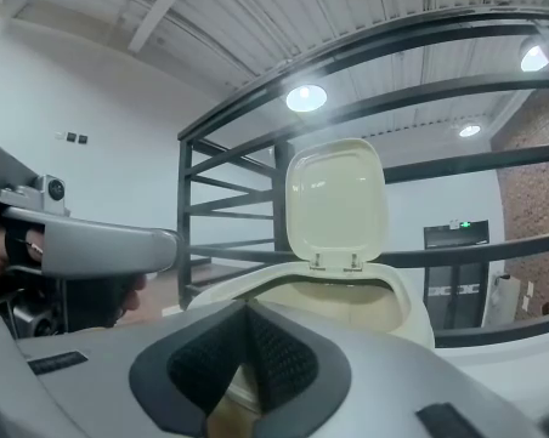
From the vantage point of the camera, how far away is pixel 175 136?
89.50 inches

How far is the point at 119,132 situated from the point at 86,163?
0.56 m

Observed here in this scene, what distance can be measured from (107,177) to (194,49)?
8.064 feet

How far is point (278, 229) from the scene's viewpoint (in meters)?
1.64

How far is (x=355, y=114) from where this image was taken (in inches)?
17.90

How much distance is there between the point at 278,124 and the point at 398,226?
4.35m

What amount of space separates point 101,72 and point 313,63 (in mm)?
2837

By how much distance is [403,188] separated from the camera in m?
4.81

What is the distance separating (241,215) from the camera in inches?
51.62

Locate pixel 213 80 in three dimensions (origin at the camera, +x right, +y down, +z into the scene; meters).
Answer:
(-1.114, -2.669, 2.844)

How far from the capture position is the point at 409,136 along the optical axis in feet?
15.52

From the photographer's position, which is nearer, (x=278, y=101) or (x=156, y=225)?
(x=156, y=225)

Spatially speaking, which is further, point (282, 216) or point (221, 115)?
point (282, 216)

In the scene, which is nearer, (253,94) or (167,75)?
(253,94)

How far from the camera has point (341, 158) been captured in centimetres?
37.6

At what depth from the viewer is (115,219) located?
1.62m

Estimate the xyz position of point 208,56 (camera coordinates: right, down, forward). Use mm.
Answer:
(-1034, -2743, 2290)

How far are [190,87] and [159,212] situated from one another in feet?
7.23

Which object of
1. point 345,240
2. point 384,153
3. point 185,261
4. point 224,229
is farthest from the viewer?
point 384,153

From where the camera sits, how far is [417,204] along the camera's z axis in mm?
4631

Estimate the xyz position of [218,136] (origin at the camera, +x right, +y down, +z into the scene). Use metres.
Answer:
(-0.978, -1.467, 2.949)

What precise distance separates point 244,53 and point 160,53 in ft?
4.63

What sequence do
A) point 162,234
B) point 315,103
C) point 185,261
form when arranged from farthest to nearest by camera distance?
point 315,103, point 185,261, point 162,234
